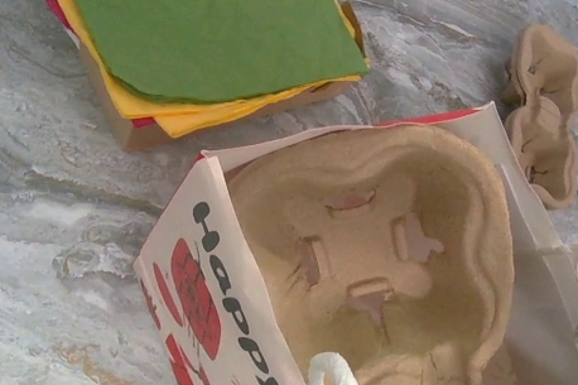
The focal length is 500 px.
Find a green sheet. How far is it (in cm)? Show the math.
Location: (194, 28)
Edges: (87, 27), (345, 27)
Apparent span = 345 - 87 = 258 px
Actual span ≈ 19.5 cm
Distance from the camera = focal length · actual span / apparent span = 500 · 19.5 / 258 = 37.8 cm
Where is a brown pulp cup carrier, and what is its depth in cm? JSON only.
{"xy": [548, 72], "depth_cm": 60.0}
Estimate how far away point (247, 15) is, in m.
0.369
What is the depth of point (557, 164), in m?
0.563
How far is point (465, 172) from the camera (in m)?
0.179
